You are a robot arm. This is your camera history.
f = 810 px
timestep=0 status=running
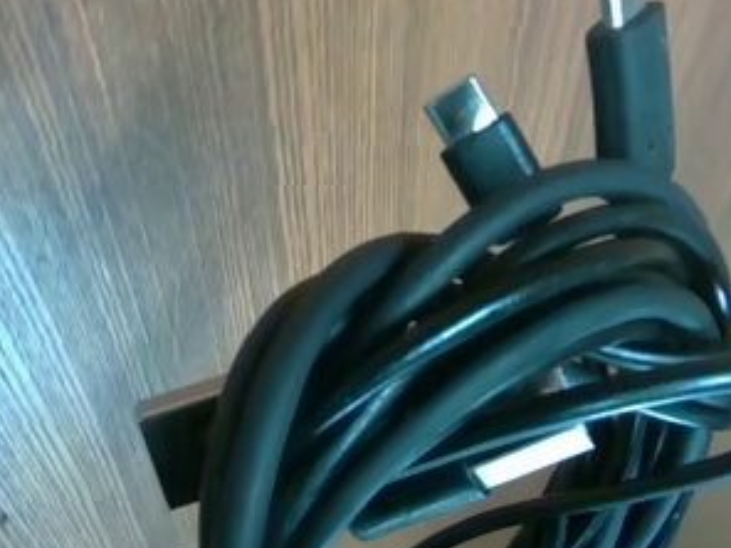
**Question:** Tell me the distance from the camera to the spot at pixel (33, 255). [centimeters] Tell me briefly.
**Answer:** About 19.3 cm.

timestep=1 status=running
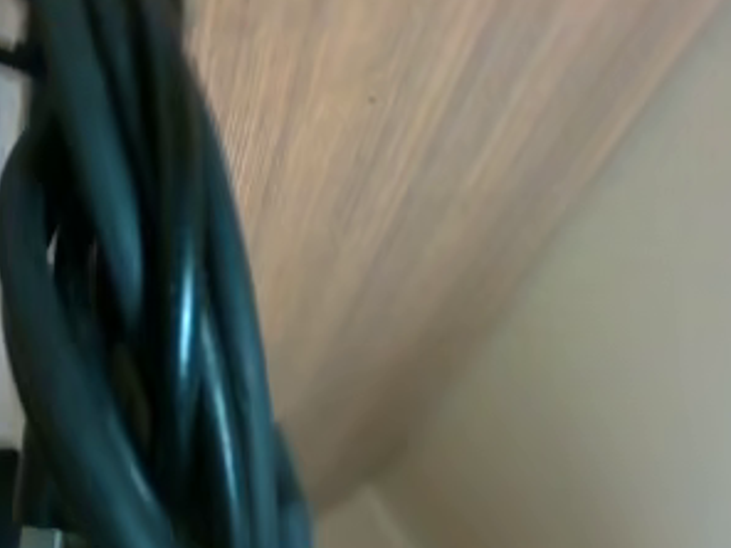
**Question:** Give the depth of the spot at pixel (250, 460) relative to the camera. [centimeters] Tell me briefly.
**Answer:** It's 7.7 cm away.

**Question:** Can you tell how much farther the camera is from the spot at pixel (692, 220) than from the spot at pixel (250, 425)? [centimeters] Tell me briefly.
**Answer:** 50.8 cm behind.

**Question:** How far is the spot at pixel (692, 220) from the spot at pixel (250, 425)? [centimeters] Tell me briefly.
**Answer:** Best guess: 56.0 cm.

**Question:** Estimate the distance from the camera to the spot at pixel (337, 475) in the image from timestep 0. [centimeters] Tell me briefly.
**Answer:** I'd estimate 8.2 cm.

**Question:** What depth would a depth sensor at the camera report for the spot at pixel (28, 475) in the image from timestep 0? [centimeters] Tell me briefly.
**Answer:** Maybe 23.8 cm.

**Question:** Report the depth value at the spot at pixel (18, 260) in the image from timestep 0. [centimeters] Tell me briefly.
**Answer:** I'd estimate 19.0 cm.

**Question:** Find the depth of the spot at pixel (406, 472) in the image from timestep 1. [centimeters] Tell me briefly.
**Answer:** Estimated at 99.7 cm.

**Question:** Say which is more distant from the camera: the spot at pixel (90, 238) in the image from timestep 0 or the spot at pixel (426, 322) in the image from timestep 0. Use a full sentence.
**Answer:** I'd go with the spot at pixel (90, 238) in the image from timestep 0.

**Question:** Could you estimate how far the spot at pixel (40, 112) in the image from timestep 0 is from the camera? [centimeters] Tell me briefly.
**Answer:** About 17.3 cm.

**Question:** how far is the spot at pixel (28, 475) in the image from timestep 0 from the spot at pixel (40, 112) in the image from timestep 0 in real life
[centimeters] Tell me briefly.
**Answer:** 12.4 cm or so.

